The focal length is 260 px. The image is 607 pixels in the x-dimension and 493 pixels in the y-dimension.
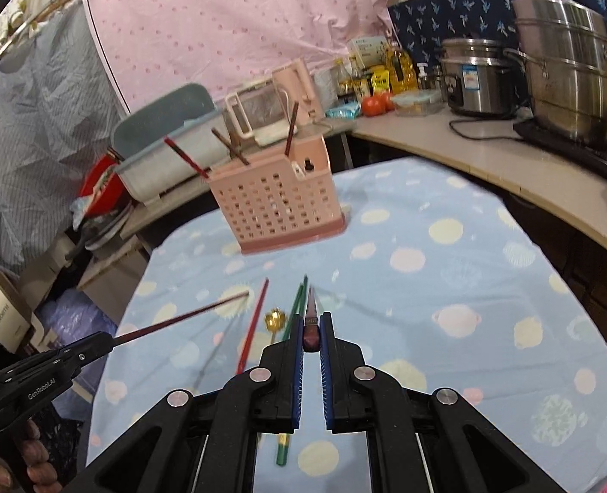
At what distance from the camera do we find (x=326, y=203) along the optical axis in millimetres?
400

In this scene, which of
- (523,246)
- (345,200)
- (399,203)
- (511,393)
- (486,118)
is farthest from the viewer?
(486,118)

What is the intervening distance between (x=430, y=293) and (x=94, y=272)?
105.6 cm

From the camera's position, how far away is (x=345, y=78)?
3.458 feet

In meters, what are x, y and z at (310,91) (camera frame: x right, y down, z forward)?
(0.022, -0.547, 0.825)

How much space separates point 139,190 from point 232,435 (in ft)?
2.970

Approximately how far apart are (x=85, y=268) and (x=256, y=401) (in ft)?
4.085

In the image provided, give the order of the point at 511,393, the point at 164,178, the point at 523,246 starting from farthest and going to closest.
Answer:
1. the point at 164,178
2. the point at 523,246
3. the point at 511,393

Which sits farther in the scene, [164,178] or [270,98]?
[270,98]

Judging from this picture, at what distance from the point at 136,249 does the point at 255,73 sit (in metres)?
0.823

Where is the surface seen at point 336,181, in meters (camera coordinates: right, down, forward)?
(0.074, -0.149, 0.593)

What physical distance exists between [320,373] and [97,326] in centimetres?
107.5

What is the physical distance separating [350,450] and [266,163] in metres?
0.352

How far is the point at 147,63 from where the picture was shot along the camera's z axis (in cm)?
72.6

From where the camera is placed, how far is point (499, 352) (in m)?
0.187

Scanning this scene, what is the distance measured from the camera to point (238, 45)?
2.724ft

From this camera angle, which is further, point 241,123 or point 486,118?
point 241,123

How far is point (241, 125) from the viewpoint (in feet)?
2.779

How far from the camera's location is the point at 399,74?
829 mm

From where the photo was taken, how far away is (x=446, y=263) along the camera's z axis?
29.8 cm

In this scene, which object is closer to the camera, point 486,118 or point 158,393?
point 158,393

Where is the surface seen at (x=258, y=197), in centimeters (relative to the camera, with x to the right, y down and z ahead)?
(-6.8, -7.4, 39.4)

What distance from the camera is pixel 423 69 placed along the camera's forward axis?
92.6 centimetres
